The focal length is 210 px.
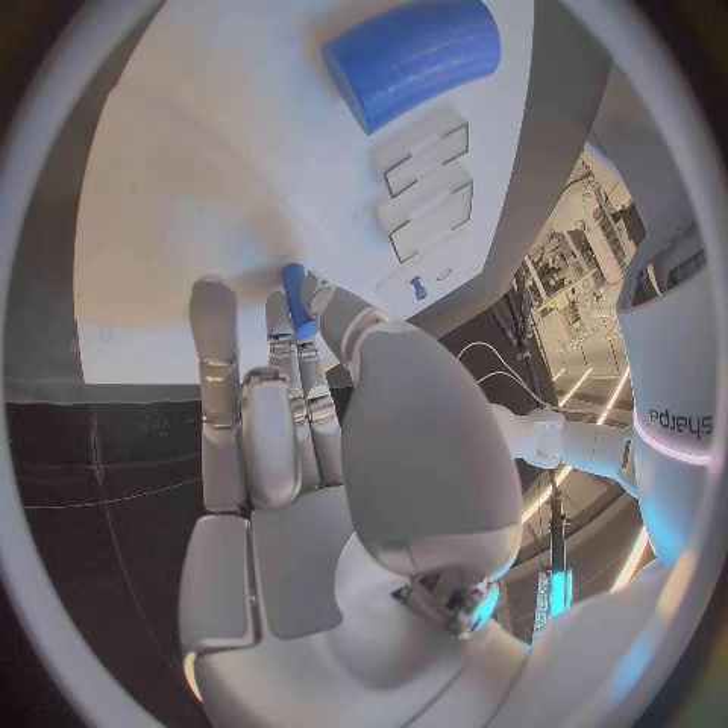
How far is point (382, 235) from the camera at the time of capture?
0.151 metres

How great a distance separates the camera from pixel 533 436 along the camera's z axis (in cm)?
34.8

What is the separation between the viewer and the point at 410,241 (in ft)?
0.457

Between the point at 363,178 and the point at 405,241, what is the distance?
51 mm

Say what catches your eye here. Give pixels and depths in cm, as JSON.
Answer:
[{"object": "small blue peg", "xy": [296, 298], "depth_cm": 11.9}]

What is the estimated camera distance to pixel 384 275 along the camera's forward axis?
19.9 cm

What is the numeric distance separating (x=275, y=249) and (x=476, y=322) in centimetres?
75.1

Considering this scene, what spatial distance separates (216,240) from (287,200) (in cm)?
4.5

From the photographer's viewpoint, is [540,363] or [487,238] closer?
[487,238]

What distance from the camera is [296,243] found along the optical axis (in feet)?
0.409

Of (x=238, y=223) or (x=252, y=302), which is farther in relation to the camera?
(x=252, y=302)

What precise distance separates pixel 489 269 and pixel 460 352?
430mm

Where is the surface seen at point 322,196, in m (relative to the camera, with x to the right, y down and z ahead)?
(-0.020, -0.077, 0.102)

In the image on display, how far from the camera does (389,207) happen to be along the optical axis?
118mm

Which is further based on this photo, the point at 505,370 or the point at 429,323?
the point at 505,370

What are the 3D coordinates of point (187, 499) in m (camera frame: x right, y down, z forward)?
(-0.527, 0.341, 0.451)

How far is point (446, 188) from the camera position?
0.108 meters

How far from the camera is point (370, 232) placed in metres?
0.144
